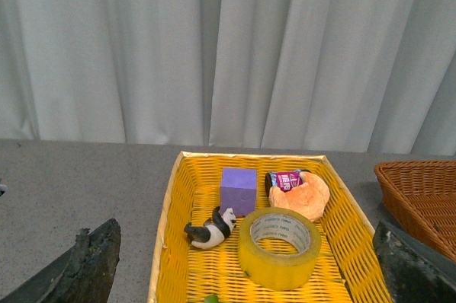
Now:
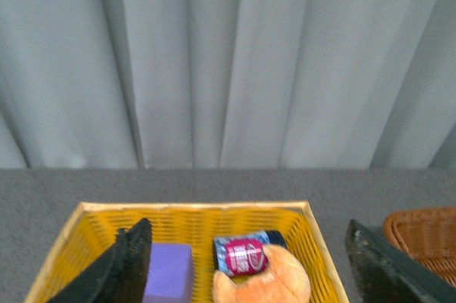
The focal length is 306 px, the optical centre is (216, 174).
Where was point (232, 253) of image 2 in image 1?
[280, 177]
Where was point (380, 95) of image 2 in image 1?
[371, 97]
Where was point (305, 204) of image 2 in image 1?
[323, 156]
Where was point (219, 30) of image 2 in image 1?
[269, 51]
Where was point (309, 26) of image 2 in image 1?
[324, 50]
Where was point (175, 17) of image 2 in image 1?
[245, 43]
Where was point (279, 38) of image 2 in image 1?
[306, 57]
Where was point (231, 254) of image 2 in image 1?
[280, 178]
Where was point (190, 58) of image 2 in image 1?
[249, 68]
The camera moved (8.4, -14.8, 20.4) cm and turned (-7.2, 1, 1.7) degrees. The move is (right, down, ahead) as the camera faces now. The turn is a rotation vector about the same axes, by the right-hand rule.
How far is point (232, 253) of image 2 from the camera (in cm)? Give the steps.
In image 1: (280, 177)
Lens distortion: small
With the camera's turn undone = (280, 177) rotated by (7.2, -1, -1.7) degrees = (274, 137)
Disparity in y = 137 - 253 = -116 px
Pixels from centre = 137 - 174 = -37 px
Depth = (focal length * move down - pixels from centre * move ahead) / disparity = (306 * (-14.8) - (-37) * 20.4) / (-116) = (-4528.8 - (-754.8)) / (-116) = -3774 / (-116) = 32.5 cm
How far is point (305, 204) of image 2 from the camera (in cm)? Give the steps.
In image 1: (323, 156)
Lens distortion: small
With the camera's turn undone = (323, 156) rotated by (7.2, -1, -1.7) degrees = (318, 114)
Disparity in y = 114 - 204 = -90 px
Pixels from centre = 114 - 174 = -60 px
Depth = (focal length * move down - pixels from centre * move ahead) / disparity = (306 * (-14.8) - (-60) * 20.4) / (-90) = (-4528.8 - (-1224)) / (-90) = -3304.8 / (-90) = 36.7 cm
